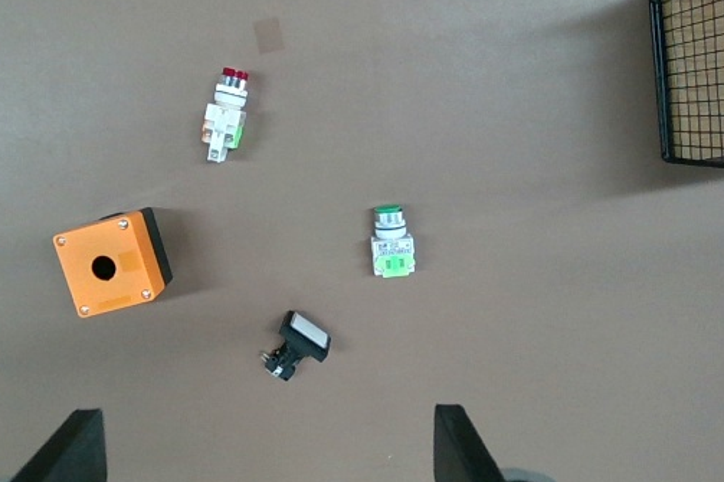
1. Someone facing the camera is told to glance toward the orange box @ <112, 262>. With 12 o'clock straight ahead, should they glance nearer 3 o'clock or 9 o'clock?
3 o'clock
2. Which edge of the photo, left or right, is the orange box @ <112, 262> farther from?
right
